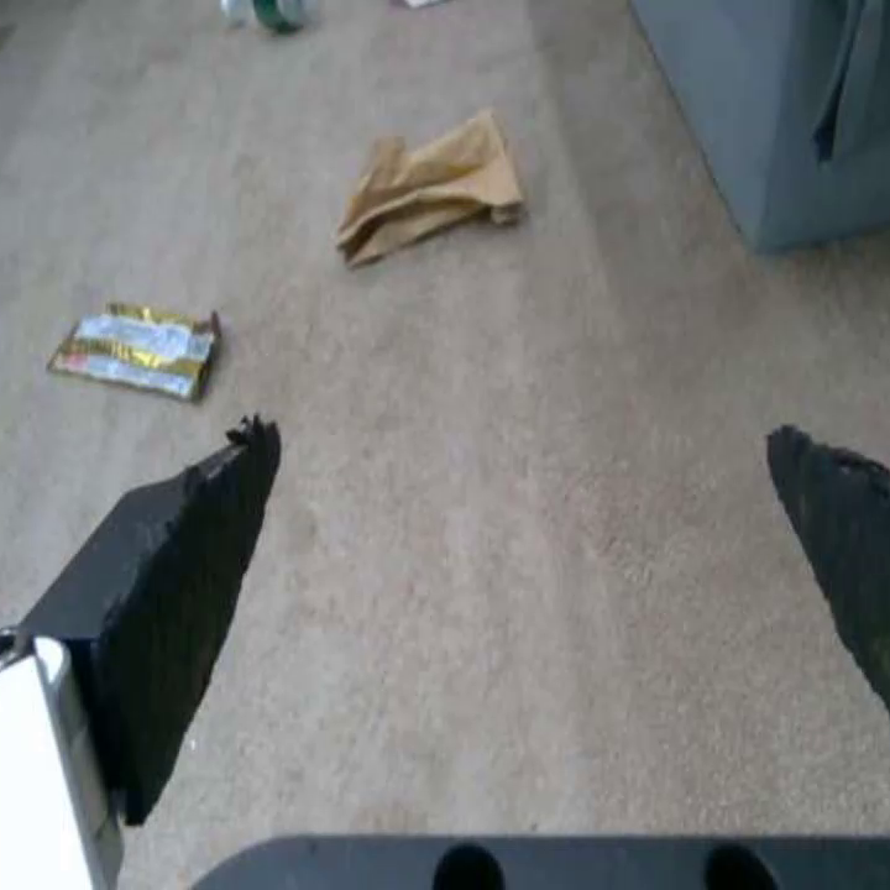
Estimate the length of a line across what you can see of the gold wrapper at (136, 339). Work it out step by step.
Actual size ≈ 7.7 cm
Edge pixels: (126, 386), (143, 307)
Size in pixels = √((143 - 126)² + (386 - 307)²) = 81 px
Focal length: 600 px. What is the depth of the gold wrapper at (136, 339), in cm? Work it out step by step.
Distance = focal length · actual size / size in pixels = 600 · 7.7 / 81 = 57.0 cm
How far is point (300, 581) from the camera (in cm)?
43.5
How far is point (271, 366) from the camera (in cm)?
55.3
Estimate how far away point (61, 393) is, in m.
0.593
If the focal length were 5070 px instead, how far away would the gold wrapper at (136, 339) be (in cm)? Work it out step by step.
Distance = focal length · actual size / size in pixels = 5070 · 7.7 / 81 = 482.0 cm
